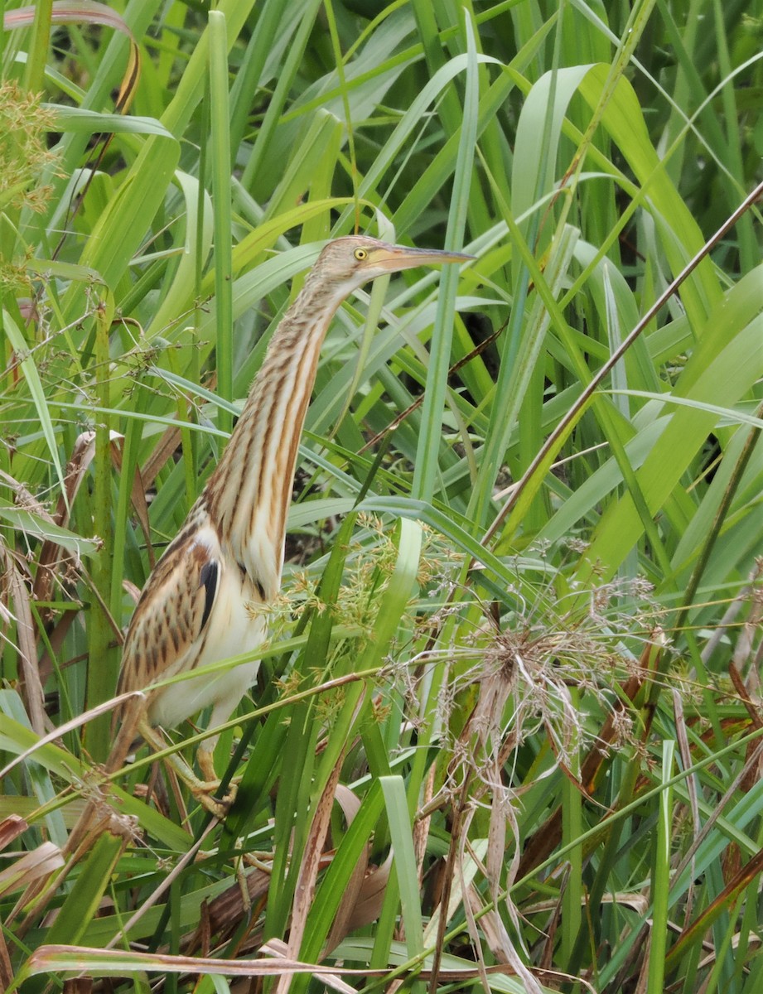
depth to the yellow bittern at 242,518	0.924 m.
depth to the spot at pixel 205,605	0.929 m.
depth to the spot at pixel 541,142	0.862 m.
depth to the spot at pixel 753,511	0.909 m.
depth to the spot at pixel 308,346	0.907 m.
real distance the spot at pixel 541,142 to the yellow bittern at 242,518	0.241 m.
